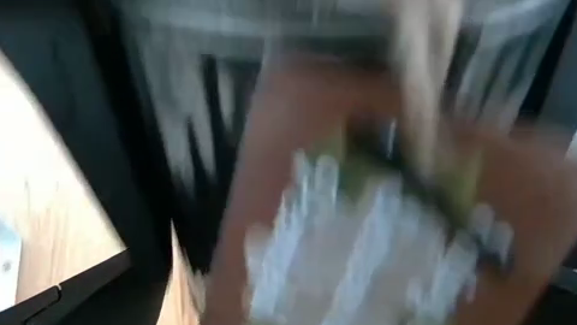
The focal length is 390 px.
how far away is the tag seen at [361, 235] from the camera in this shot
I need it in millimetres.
The tag seen at [361, 235] has a depth from the camera of 60mm.
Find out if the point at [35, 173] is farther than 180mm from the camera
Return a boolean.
True
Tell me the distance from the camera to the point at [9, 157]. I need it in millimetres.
The distance from the camera to the point at [9, 157] is 299mm.
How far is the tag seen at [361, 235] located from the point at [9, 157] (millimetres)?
Taking depth into account, the tag seen at [361, 235] and the point at [9, 157] are 336mm apart.
